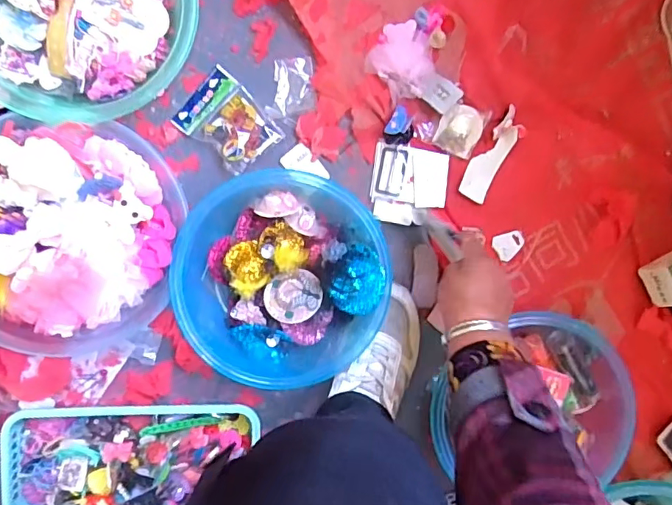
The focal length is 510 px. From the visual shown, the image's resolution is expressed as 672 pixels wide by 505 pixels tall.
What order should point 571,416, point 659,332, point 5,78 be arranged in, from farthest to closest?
point 659,332, point 571,416, point 5,78

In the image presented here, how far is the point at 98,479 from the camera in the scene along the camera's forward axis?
1.805 feet

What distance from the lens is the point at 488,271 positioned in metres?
0.487

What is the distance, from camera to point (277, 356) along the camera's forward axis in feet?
1.847

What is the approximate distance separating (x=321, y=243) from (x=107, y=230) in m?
0.220

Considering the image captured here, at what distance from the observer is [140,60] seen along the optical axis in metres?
0.543

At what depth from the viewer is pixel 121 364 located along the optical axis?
59.9 centimetres

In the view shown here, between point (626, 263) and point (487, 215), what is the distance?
0.644ft

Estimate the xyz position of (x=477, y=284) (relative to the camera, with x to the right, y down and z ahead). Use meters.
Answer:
(0.135, 0.031, 0.485)

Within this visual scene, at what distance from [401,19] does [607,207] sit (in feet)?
1.108

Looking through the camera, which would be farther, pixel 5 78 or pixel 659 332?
pixel 659 332

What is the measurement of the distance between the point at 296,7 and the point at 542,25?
0.295m

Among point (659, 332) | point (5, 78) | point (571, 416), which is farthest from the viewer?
point (659, 332)

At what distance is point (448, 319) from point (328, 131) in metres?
0.261

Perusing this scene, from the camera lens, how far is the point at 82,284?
0.474 meters

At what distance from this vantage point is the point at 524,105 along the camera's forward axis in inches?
23.98

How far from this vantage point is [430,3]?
23.25 inches

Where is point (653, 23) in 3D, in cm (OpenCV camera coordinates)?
(39.3, -28.3, 63.0)

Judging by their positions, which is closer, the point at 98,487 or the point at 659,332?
the point at 98,487

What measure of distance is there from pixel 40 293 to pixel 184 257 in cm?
13.1

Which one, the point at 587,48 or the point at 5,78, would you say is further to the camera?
the point at 587,48

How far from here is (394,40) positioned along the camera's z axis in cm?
58.7

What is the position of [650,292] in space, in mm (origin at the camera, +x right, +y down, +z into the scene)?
(396, 51, 636)
